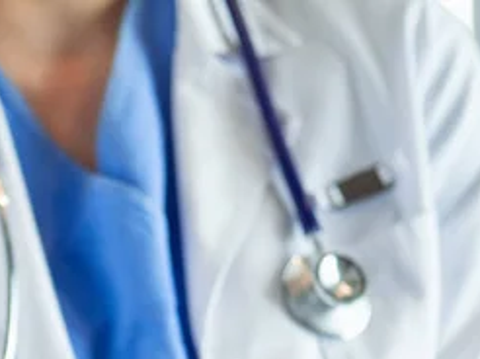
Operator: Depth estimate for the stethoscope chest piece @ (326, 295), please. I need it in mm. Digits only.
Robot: 1305
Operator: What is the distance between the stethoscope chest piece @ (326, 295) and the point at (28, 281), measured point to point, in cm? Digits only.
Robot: 15.5
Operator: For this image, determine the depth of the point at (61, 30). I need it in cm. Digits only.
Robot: 139.6
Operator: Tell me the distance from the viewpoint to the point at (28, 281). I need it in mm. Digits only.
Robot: 1319
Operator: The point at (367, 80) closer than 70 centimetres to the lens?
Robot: No.
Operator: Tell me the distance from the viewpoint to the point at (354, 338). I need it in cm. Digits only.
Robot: 130.7
